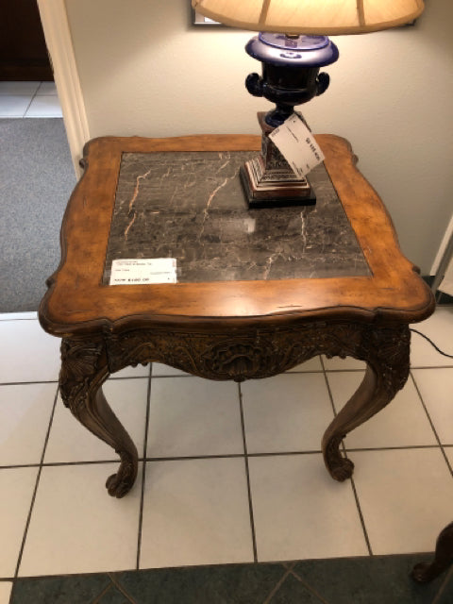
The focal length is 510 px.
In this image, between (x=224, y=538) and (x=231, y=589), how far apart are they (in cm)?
13

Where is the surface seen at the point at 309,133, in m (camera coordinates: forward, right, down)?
(1.18, 0.19, -0.39)

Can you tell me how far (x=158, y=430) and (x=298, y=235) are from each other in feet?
2.67

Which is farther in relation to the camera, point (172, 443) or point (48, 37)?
point (172, 443)

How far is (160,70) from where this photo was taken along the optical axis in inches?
56.3

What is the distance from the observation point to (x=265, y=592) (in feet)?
4.34

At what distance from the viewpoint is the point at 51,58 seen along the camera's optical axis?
4.48ft

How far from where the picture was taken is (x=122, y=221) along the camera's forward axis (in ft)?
4.05

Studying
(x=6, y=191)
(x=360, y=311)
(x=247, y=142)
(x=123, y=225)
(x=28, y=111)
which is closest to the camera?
(x=360, y=311)

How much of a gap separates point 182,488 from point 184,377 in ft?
1.33

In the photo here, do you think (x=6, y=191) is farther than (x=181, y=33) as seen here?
Yes

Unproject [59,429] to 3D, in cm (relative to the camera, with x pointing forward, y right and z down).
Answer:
(164, -53, 41)

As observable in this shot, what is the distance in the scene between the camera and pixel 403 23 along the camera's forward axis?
92 centimetres

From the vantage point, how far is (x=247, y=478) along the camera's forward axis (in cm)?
154

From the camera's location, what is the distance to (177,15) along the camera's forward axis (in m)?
1.33

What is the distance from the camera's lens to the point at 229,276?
1.11 metres

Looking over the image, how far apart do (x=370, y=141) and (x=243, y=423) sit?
0.98 meters

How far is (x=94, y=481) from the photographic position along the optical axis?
152 centimetres

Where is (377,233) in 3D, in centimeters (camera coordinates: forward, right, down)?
(121, 36, -16)

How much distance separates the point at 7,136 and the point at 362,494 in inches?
108

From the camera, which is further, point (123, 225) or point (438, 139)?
point (438, 139)

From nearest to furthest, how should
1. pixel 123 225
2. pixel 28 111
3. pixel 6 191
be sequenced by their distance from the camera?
1. pixel 123 225
2. pixel 6 191
3. pixel 28 111

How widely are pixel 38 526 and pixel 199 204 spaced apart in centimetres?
99
